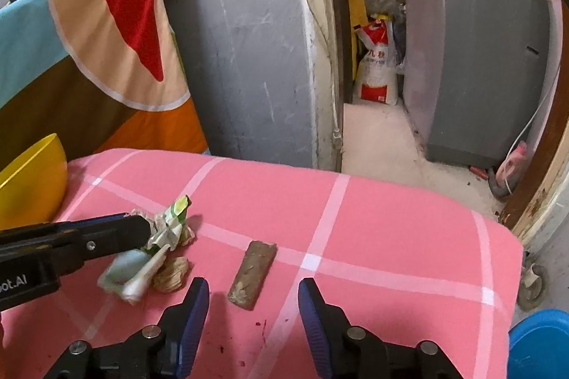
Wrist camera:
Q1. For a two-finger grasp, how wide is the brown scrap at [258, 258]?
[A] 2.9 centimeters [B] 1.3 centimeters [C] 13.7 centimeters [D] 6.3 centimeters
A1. B

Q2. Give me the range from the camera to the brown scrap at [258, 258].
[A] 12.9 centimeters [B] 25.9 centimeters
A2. A

